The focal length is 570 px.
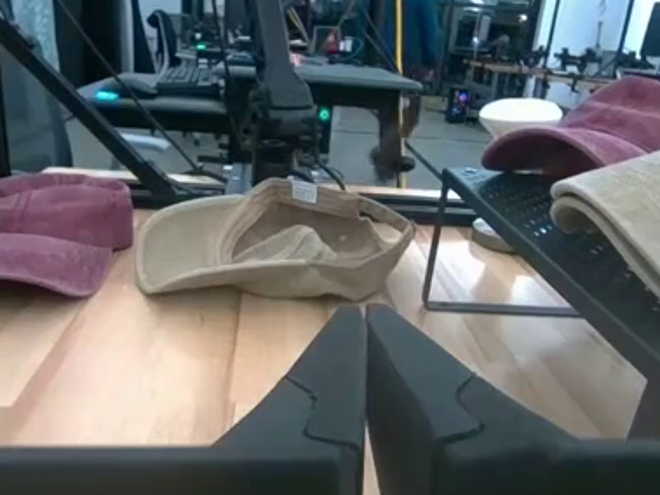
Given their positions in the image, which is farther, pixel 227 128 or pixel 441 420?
pixel 227 128

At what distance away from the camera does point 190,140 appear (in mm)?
1285

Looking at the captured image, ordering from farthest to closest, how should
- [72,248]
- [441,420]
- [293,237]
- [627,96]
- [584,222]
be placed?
[293,237] > [72,248] > [627,96] > [584,222] > [441,420]

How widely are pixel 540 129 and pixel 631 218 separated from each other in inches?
6.44

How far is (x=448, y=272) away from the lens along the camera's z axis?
63.4cm

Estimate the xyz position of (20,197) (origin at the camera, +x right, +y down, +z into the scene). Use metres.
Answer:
(-0.301, -0.048, 0.535)

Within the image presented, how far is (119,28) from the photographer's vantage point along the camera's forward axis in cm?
294.5

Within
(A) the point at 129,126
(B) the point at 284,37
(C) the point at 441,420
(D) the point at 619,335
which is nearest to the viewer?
(C) the point at 441,420

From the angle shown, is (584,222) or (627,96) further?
(627,96)

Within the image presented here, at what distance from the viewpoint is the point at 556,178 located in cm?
46.4

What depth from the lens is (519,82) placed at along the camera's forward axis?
15.322 ft

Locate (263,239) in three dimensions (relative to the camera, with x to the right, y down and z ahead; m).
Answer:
(-0.074, -0.009, 0.629)

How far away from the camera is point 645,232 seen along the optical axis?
255mm

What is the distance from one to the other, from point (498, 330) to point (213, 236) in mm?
303

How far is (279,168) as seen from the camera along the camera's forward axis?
0.750 meters

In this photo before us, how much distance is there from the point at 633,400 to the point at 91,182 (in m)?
0.547

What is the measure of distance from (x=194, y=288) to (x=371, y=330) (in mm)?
467

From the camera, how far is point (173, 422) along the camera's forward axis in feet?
1.194

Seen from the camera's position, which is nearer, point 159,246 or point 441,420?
point 441,420

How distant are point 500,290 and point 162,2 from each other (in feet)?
11.816

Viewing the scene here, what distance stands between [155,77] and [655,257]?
4.504 ft

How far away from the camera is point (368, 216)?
67.6 centimetres

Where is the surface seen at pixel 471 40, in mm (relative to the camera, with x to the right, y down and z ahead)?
(1154, -1694, 4604)
